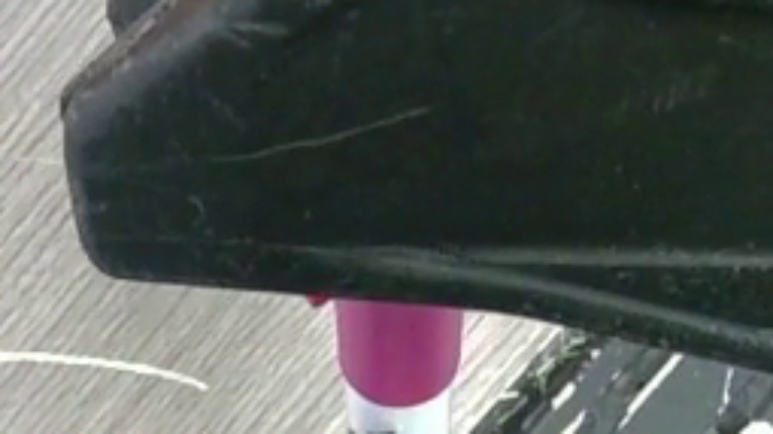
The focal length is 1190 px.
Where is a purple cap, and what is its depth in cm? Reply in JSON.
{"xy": [398, 350], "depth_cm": 10.4}
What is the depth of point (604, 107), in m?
0.076
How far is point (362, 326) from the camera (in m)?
0.104
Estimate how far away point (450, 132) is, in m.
0.078
